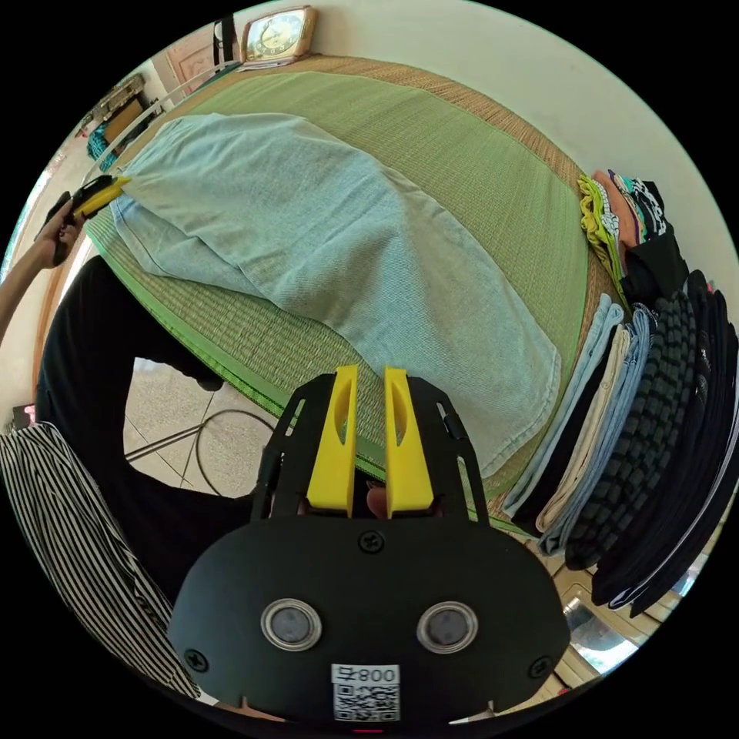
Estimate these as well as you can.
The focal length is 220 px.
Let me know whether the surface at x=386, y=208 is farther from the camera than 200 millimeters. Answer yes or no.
No
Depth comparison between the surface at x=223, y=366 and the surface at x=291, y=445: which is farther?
surface at x=223, y=366
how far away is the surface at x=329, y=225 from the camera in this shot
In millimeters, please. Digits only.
145
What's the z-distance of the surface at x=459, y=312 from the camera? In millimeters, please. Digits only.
159
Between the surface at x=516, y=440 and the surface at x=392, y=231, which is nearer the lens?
surface at x=392, y=231
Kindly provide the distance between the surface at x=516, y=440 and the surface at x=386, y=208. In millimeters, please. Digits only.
238
